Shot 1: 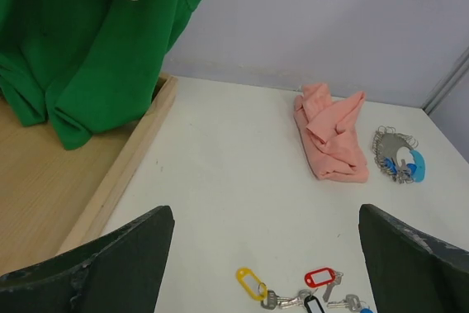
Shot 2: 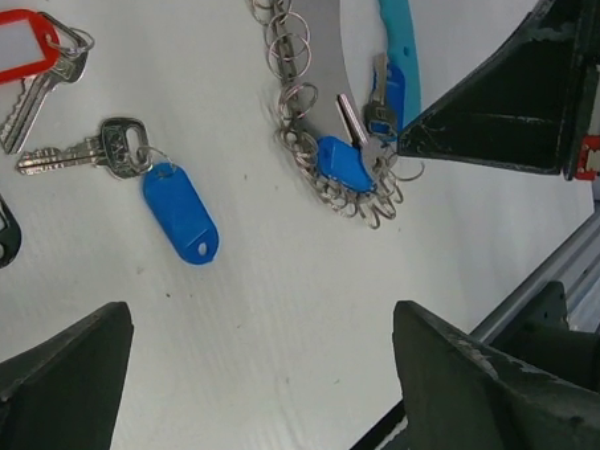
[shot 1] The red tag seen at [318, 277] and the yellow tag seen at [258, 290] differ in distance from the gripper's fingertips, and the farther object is the red tag.
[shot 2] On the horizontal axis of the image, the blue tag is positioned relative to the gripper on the left.
